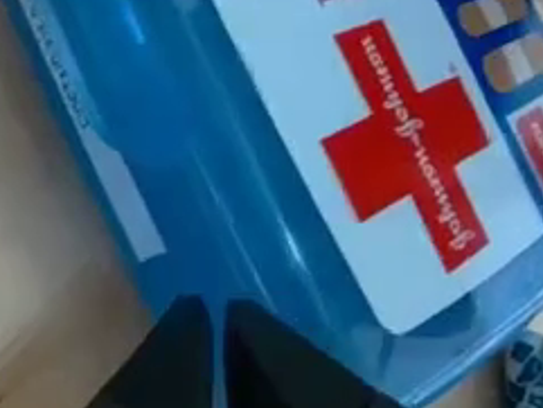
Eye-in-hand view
Prompt: Pixel <372, 289> — depth?
a. 0.122 meters
b. 0.068 meters
Response: a

Prompt: Where along the depth axis is pixel <287, 316>, counting from the camera?
a. 0.252 meters
b. 0.024 meters
c. 0.053 meters
d. 0.116 meters
Response: d

Prompt: Find the depth of pixel <104, 156>.
a. 0.122 meters
b. 0.063 meters
c. 0.237 meters
Response: a

Prompt: Camera-to-pixel <384, 194> range?
a. 0.128 meters
b. 0.507 meters
c. 0.321 meters
d. 0.203 meters
Response: a

Prompt: From this vantage point, how far off is pixel <433, 172>?
a. 0.138 meters
b. 0.286 meters
Response: a

Prompt: i need the depth for pixel <242, 285>
a. 0.116 meters
b. 0.247 meters
Response: a

